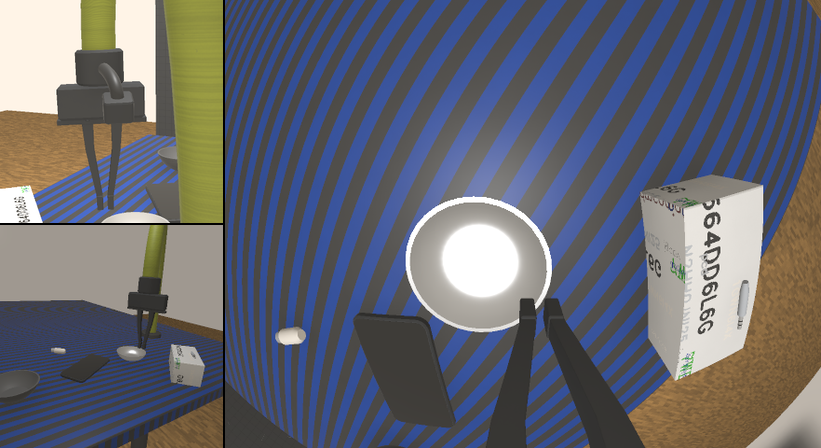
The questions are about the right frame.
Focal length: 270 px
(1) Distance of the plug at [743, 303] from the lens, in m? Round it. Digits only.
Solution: 0.14
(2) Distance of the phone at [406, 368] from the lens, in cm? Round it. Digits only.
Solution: 21
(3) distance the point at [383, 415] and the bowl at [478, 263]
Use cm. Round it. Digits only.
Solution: 25
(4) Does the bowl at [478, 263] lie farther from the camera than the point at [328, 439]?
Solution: no
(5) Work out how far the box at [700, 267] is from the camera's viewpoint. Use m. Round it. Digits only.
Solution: 0.13
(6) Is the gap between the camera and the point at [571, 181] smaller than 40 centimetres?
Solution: yes
